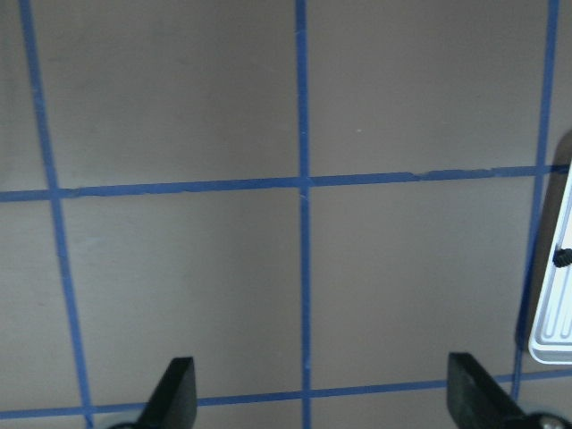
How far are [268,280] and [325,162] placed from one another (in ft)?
0.438

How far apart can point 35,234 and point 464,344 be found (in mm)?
462

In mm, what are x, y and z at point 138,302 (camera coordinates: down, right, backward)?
(90, -152, -425)

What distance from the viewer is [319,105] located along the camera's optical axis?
0.390 meters

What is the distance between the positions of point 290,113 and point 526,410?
0.443 meters

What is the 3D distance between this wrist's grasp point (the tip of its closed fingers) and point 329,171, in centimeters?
26.6

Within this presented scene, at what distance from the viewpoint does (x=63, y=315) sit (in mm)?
424

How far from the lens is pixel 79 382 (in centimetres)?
44.3

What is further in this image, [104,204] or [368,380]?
[368,380]

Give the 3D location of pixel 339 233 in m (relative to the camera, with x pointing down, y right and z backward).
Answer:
(0.019, 0.052, -0.421)

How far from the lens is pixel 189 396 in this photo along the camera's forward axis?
138 millimetres

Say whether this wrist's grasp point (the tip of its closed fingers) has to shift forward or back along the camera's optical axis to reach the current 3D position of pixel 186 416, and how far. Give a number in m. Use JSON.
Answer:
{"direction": "back", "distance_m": 0.028}

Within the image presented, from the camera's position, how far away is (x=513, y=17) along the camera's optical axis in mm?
383

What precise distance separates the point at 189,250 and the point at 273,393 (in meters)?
0.187

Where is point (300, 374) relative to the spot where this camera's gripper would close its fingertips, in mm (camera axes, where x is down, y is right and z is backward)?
(119, 2, -297)

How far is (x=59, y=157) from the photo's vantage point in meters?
0.387

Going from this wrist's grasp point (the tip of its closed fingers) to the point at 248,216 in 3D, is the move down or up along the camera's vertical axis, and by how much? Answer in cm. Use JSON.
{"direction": "up", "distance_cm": 5.5}

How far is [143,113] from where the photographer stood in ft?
1.255

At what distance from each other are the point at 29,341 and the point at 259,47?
1.232 feet

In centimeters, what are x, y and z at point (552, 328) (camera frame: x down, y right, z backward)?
(12.7, 29.4, -45.9)

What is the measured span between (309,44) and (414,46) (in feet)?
0.319

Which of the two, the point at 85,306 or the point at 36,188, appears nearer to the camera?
the point at 36,188

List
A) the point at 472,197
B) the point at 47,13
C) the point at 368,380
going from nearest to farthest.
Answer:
the point at 47,13 < the point at 472,197 < the point at 368,380

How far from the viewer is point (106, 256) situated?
0.412 m

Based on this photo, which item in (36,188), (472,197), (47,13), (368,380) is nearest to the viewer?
(47,13)

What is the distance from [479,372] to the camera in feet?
0.418

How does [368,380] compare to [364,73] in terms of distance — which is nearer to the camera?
[364,73]
